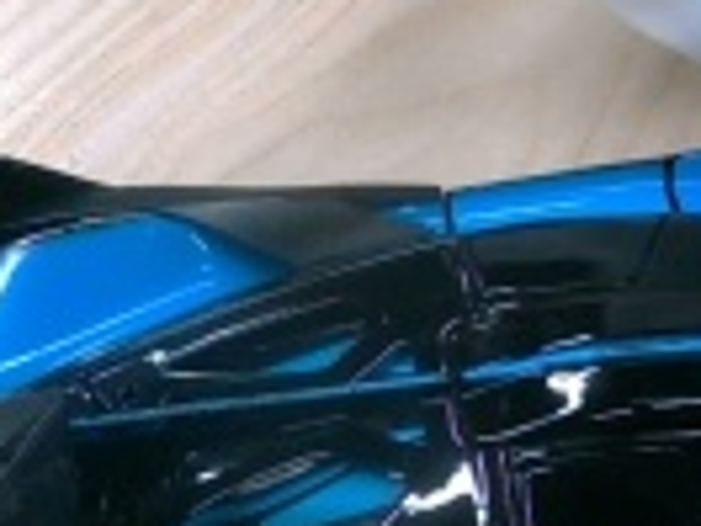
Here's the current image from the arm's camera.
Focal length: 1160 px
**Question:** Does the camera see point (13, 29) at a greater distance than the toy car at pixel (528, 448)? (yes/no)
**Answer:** Yes.

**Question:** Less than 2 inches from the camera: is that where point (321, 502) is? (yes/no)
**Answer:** No.

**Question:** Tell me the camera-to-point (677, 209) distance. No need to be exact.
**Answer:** Around 5 inches.

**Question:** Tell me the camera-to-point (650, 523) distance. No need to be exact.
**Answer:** About 4 inches.

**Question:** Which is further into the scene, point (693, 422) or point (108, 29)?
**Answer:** I think point (108, 29).

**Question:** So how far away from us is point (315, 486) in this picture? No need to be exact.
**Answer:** It's about 4 inches away.

